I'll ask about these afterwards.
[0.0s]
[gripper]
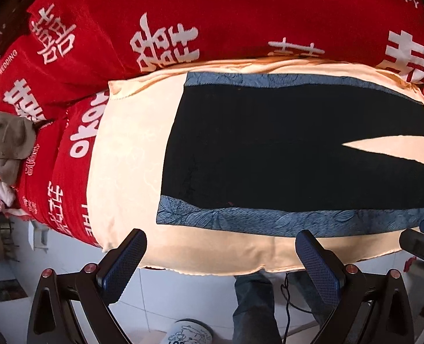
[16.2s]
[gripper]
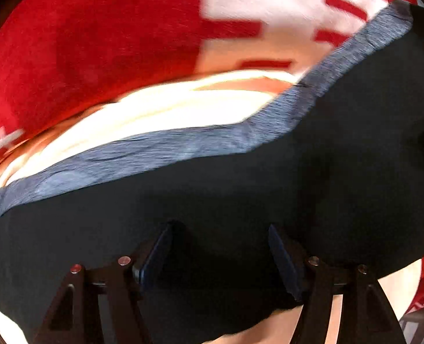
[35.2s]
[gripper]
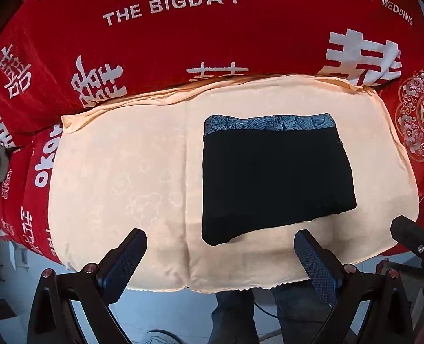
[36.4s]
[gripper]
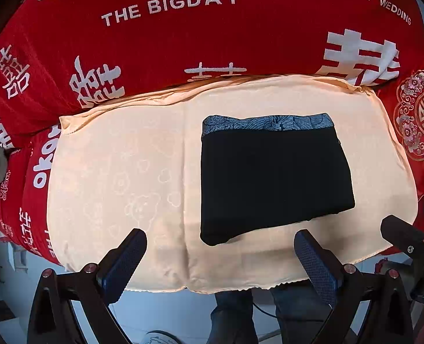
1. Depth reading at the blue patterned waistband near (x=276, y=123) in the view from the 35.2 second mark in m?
0.30 metres from the camera.
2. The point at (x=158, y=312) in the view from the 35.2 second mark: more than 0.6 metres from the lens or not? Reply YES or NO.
YES
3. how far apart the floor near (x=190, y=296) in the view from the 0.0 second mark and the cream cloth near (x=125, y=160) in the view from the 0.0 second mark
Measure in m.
I'd say 0.79 metres.
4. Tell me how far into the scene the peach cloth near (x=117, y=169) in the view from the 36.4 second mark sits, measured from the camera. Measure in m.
0.36 metres, roughly.
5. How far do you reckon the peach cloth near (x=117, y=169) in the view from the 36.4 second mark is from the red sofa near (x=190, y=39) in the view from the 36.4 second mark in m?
I get 0.32 metres.
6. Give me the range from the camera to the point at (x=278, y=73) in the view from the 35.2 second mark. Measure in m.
Somewhere near 0.40 metres.
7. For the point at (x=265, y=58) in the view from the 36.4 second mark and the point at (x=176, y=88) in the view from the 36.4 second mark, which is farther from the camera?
That's the point at (x=176, y=88) in the view from the 36.4 second mark.
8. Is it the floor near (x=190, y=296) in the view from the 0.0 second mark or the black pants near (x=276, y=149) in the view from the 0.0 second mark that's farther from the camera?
My answer is the floor.
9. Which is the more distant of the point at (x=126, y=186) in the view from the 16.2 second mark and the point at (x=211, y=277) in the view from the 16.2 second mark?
The point at (x=126, y=186) in the view from the 16.2 second mark, by depth.
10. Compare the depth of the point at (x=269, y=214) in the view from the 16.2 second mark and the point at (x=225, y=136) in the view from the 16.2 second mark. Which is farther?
The point at (x=225, y=136) in the view from the 16.2 second mark is deeper.
